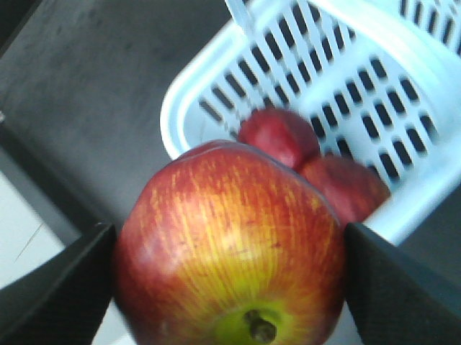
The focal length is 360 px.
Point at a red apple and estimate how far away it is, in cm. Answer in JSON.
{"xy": [230, 248], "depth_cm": 9.2}
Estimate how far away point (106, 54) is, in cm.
56.8
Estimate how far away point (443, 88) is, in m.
0.208
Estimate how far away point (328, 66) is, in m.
0.375
